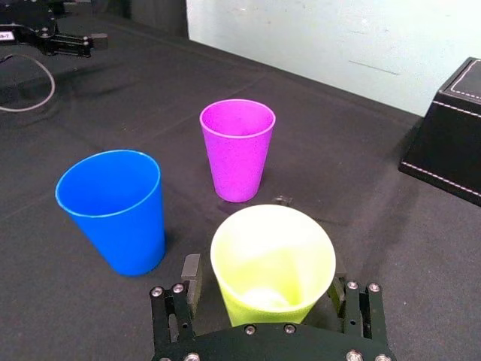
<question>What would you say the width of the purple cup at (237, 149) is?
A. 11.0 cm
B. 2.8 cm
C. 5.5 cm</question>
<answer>C</answer>
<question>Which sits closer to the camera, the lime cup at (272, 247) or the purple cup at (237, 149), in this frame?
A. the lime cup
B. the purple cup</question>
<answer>A</answer>
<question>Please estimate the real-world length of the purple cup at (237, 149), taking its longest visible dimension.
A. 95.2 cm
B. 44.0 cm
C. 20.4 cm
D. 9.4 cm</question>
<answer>D</answer>
